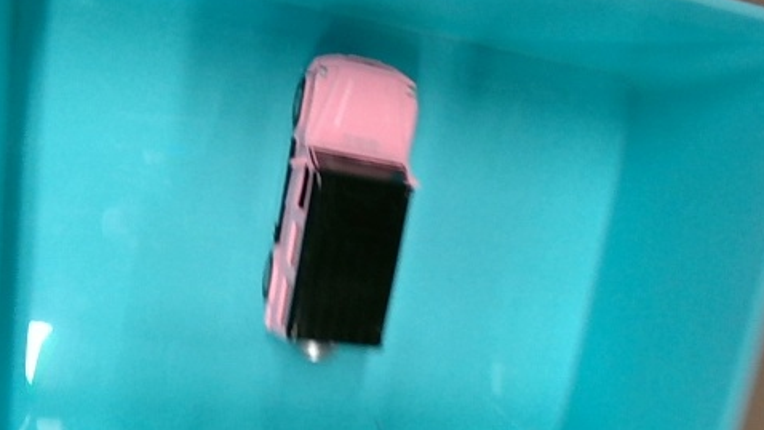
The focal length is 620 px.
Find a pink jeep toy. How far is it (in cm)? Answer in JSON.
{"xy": [330, 274], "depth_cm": 25.8}
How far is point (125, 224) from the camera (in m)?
0.282
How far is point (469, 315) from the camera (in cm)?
33.2
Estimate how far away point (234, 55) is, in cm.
27.9
